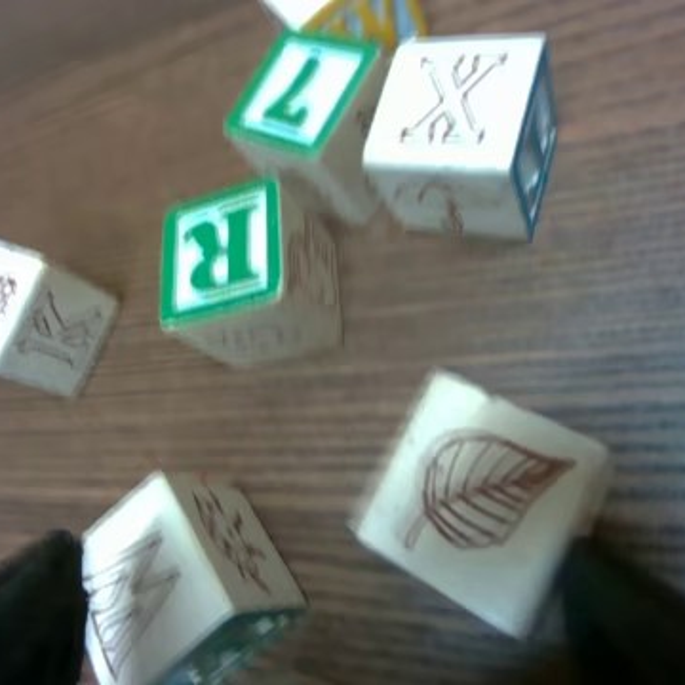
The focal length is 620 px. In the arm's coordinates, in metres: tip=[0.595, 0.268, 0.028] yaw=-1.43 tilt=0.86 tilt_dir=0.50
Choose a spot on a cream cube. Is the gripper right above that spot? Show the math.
Cream cube: at (482, 501)
Spot straight below the gripper: (397, 568)
Offset right in the picture ≈ 0.022 m
Offset up in the picture ≈ 0.009 m
Picture right, in the arm's axes = (cos(yaw), sin(yaw)) = (cos(-1.43), sin(-1.43)) = (0.140, -0.990)
Picture up, in the arm's axes = (-sin(yaw), cos(yaw)) = (0.990, 0.140)
Move = offset right · picture right + offset up · picture up = 0.022 · (0.140, -0.990) + 0.009 · (0.990, 0.140) = (0.012, -0.021) m
Goal = tip + move = (0.595, 0.268) + (0.012, -0.021) = (0.607, 0.247) m
Distance to move = √(0.012² + (-0.021)²) = 0.024 m
Lined up (within 0.02 m)? 0.024 ≥ 0.02, so no
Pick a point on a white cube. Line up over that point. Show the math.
White cube: at (21, 320)
Spot straight below the gripper: (397, 568)
Offset right in the picture ≈ -0.087 m
Offset up in the picture ≈ 0.057 m
Picture right, in the arm's axes = (cos(yaw), sin(yaw)) = (cos(-1.43), sin(-1.43)) = (0.140, -0.990)
Picture up, in the arm's axes = (-sin(yaw), cos(yaw)) = (0.990, 0.140)
Move = offset right · picture right + offset up · picture up = -0.087 · (0.140, -0.990) + 0.057 · (0.990, 0.140) = (0.044, 0.094) m
Goal = tip + move = (0.595, 0.268) + (0.044, 0.094) = (0.639, 0.362) m
Distance to move = √(0.044² + 0.094²) = 0.104 m
Lined up before moving (within 0.02 m)? 0.104 ≥ 0.02, so no
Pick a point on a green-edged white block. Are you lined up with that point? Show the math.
Green-edged white block: at (250, 305)
Spot straight below the gripper: (397, 568)
Offset right in the picture ≈ -0.020 m
Offset up in the picture ≈ 0.048 m
Picture right, in the arm's axes = (cos(yaw), sin(yaw)) = (cos(-1.43), sin(-1.43)) = (0.140, -0.990)
Picture up, in the arm's axes = (-sin(yaw), cos(yaw)) = (0.990, 0.140)
Move = offset right · picture right + offset up · picture up = -0.020 · (0.140, -0.990) + 0.048 · (0.990, 0.140) = (0.045, 0.027) m
Goal = tip + move = (0.595, 0.268) + (0.045, 0.027) = (0.640, 0.295) m
Distance to move = √(0.045² + 0.027²) = 0.052 m
Lined up (within 0.02 m)? 0.052 ≥ 0.02, so no
